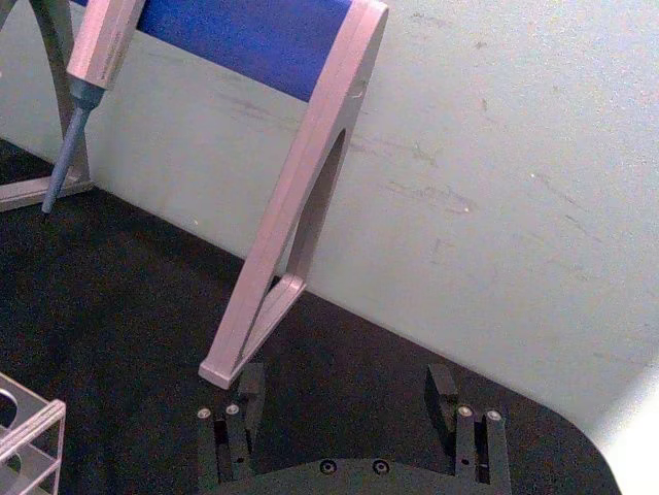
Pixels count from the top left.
- the point at (60, 334) observed depth: 0.288 m
- measured depth of the point at (547, 205): 0.363 m
- the point at (604, 79) depth value: 0.320 m
